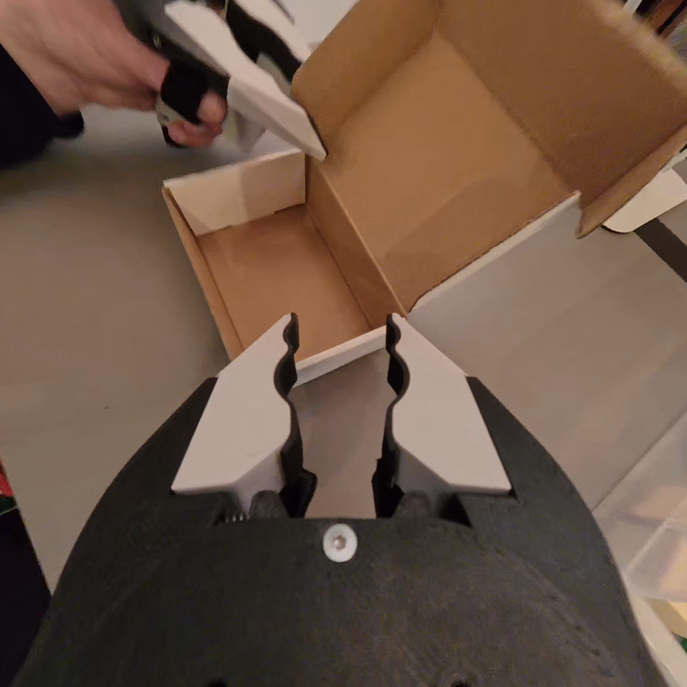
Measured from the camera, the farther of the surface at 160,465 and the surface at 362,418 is the surface at 362,418.
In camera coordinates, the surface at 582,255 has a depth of 11.7 inches.
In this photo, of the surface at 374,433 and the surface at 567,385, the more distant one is the surface at 567,385.
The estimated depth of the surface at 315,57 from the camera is 6.6 inches.
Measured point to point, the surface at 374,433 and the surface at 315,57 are 9.4 inches apart.
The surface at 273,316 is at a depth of 8.9 inches.
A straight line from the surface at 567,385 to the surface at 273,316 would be 9.9 inches long.
